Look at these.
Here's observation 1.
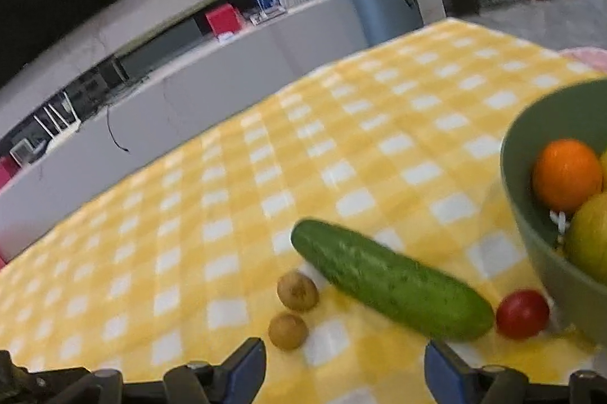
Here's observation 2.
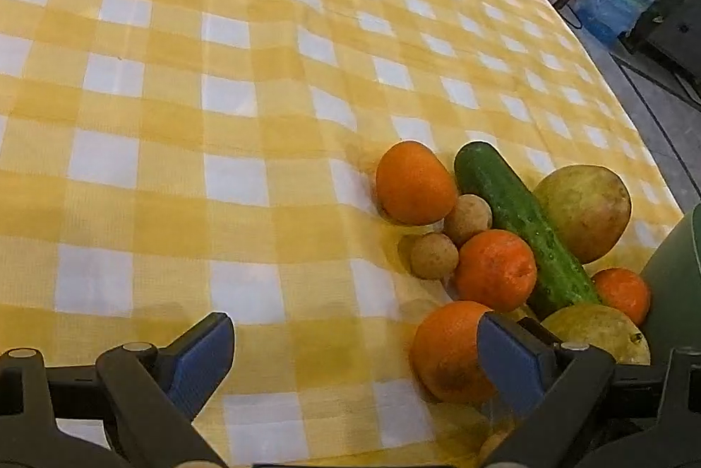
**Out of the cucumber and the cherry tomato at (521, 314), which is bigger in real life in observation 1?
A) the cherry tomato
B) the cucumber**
B)

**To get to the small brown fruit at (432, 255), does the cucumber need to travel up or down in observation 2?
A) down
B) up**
A)

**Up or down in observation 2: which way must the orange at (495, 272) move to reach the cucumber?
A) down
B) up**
B)

